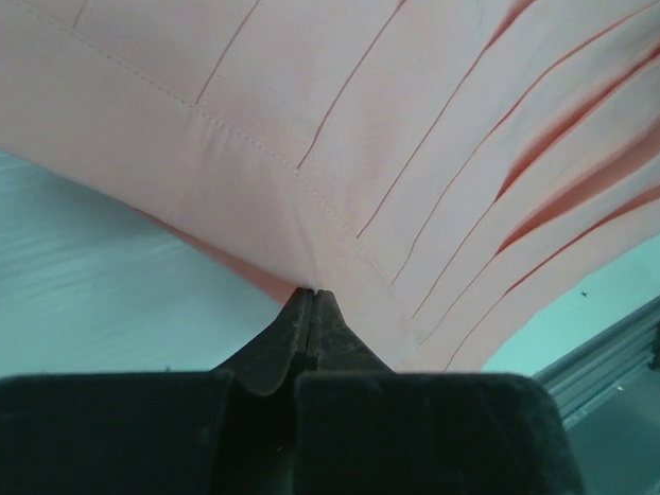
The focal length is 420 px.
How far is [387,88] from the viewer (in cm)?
21.5

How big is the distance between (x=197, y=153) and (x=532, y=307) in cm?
27.9

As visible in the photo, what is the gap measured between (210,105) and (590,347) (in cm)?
47.2

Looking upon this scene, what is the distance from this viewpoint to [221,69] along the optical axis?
0.572 ft

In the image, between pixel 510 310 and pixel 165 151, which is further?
pixel 510 310

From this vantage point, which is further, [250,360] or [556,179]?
[556,179]

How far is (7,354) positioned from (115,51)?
0.437ft

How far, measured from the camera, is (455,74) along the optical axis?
22.8cm

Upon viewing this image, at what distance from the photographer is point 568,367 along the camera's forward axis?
0.443 m

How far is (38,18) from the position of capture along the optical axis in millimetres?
138

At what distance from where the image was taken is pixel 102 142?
154mm

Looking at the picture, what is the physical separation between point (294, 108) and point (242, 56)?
32 millimetres

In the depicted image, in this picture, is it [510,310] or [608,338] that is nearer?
[510,310]

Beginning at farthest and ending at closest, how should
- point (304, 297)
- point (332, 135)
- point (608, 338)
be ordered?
point (608, 338)
point (332, 135)
point (304, 297)

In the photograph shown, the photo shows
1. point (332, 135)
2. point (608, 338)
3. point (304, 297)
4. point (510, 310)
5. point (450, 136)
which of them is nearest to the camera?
point (304, 297)

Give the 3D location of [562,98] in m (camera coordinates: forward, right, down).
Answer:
(0.260, 0.147, -0.094)

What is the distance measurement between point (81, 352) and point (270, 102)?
0.471 ft

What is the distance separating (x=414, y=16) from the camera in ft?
0.670

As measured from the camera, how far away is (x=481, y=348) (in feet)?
1.074

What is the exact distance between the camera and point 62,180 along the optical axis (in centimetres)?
16.3

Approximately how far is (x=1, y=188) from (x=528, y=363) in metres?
0.420

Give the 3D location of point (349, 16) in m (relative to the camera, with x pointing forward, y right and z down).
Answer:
(0.191, 0.009, -0.107)

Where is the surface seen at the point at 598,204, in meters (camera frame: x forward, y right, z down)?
(0.292, 0.191, -0.031)
